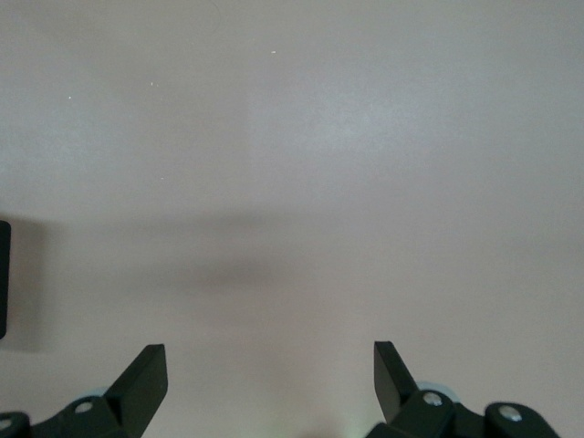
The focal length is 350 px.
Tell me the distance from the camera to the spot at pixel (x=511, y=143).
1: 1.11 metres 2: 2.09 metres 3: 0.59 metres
3

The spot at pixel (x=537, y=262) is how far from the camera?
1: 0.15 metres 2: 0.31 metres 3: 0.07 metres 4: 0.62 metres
4

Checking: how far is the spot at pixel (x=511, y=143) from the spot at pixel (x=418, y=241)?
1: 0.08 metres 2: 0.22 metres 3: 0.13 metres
2

